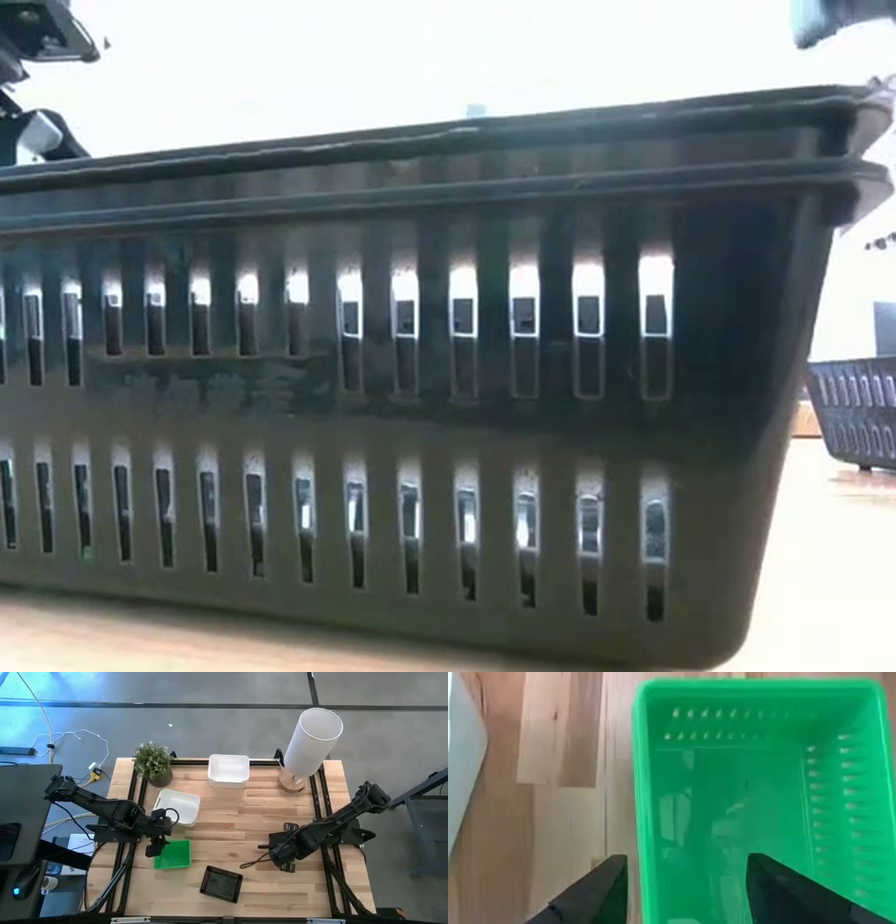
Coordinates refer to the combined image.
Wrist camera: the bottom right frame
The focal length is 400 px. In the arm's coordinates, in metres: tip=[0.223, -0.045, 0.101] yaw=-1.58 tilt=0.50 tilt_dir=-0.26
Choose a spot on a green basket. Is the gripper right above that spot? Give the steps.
Green basket: pixel (775, 802)
Where the gripper would land: (666, 869)
Error right in the image ≈ 0.077 m
Error up in the image ≈ 0.038 m
Image right, in the arm's axes = (cos(yaw), sin(yaw)) = (cos(-1.58), sin(-1.58)) = (-0.009, -1.000)
Image up, in the arm's axes = (-sin(yaw), cos(yaw)) = (1.000, -0.009)
Move = error right × image right + error up × image up = 0.077 × (-0.009, -1.000) + 0.038 × (1.000, -0.009) = (0.037, -0.077) m
New position = tip + move = (0.223, -0.045) + (0.037, -0.077) = (0.260, -0.122) m
Distance to move = √(0.037² + (-0.077)²) = 0.085 m
Lined up (within 0.02 m)? 0.085 ≥ 0.02, so no
